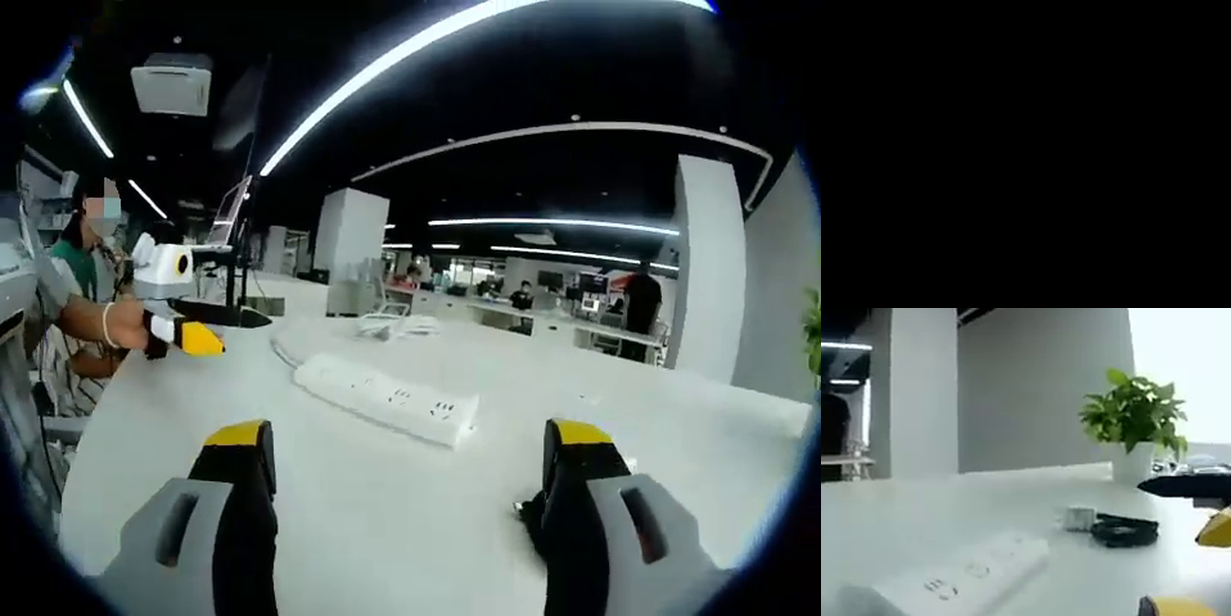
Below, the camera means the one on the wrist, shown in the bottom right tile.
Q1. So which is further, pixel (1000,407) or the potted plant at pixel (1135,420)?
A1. Pixel (1000,407)

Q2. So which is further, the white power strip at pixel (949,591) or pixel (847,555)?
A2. Pixel (847,555)

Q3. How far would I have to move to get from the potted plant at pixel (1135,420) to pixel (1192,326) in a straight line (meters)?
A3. 1.683 meters

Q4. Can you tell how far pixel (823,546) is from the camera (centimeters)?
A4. 33.5 centimeters

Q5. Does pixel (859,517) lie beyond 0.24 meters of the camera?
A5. Yes

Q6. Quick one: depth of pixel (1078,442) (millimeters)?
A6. 2868 millimeters

